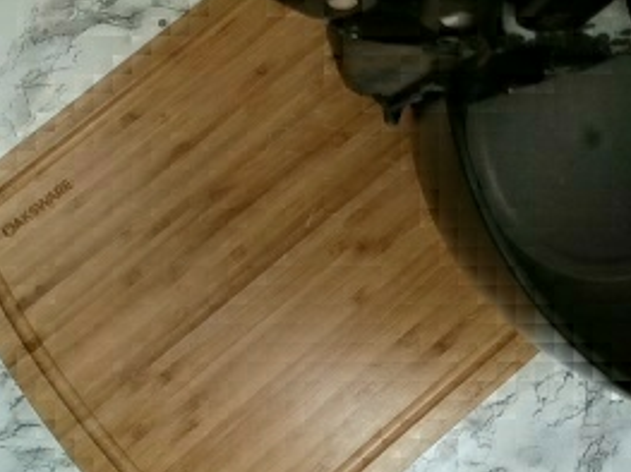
**At what distance from the camera does the bamboo cutting board located at (224, 283) appear?
(A) 0.14m (B) 0.30m (C) 0.20m (D) 0.43m**
(D) 0.43m

**How far are pixel (250, 168) and the bamboo cutting board located at (224, 283) from each other?
(A) 0.04m (B) 0.07m**
(B) 0.07m

**What distance is pixel (301, 274) from the camera at?
(A) 0.10m (B) 0.92m (C) 0.43m (D) 0.20m**
(C) 0.43m

**depth from camera for pixel (25, 454)
(A) 0.43m (B) 0.22m**
(A) 0.43m

**Tell me how far into the scene pixel (250, 168) sits, measured from the camera.
(A) 2.56m (B) 0.80m (C) 0.45m (D) 1.43m**
(C) 0.45m

**How far apart are pixel (296, 29) and pixel (301, 274) in real space, point to point?
(A) 0.16m (B) 0.05m (C) 0.09m**
(A) 0.16m

**In three-dimensional space, how far apart are pixel (46, 360) and pixel (363, 276)?
(A) 0.19m (B) 0.11m**
(A) 0.19m

